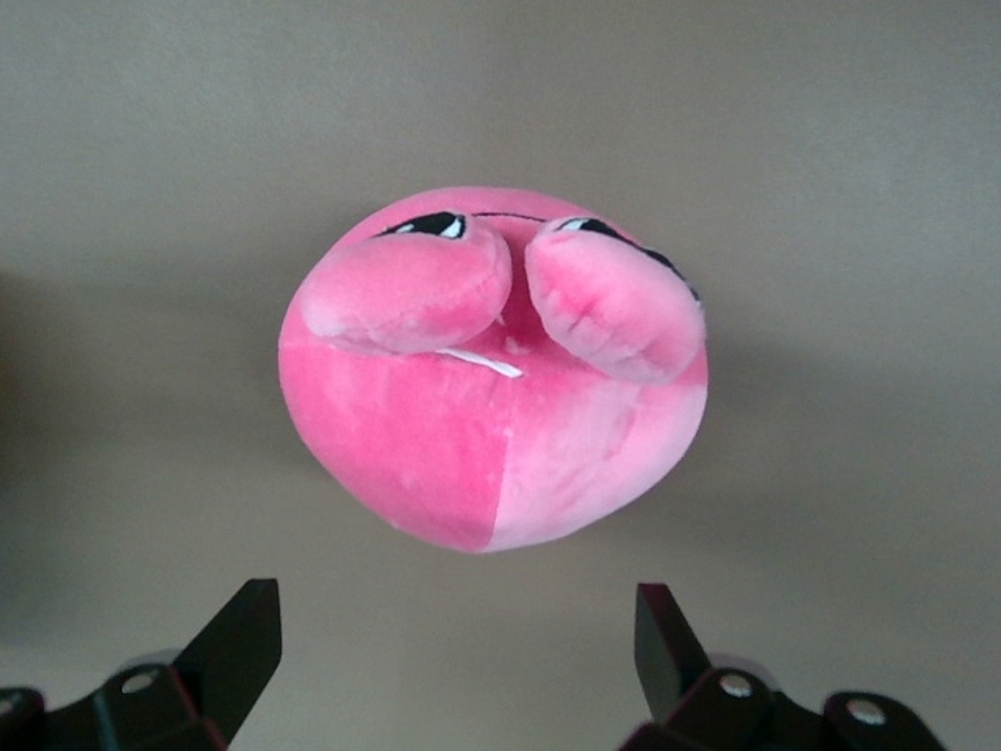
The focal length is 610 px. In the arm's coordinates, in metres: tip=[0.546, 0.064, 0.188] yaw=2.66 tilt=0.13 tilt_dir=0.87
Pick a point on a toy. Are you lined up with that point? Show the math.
Toy: at (485, 424)
Going straight down, the gripper lands at: (476, 509)
Offset right in the image ≈ 0.004 m
Offset up in the image ≈ 0.034 m
Image right, in the arm's axes = (cos(yaw), sin(yaw)) = (cos(2.66), sin(2.66)) = (-0.886, 0.463)
Image up, in the arm's axes = (-sin(yaw), cos(yaw)) = (-0.463, -0.886)
Move = offset right × image right + offset up × image up = 0.004 × (-0.886, 0.463) + 0.034 × (-0.463, -0.886) = (-0.019, -0.028) m
Target = tip + move = (0.546, 0.064) + (-0.019, -0.028) = (0.527, 0.036) m
Distance to move = √((-0.019)² + (-0.028)²) = 0.034 m
Lined up (within 0.02 m)? 0.034 ≥ 0.02, so no
